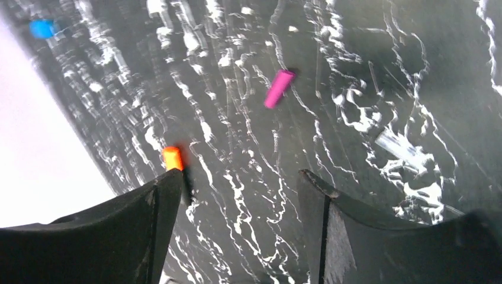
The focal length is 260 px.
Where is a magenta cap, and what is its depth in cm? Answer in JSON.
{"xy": [285, 76], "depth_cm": 23.3}
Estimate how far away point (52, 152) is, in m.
0.544
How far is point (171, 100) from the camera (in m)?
0.345
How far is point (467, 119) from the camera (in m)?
0.184
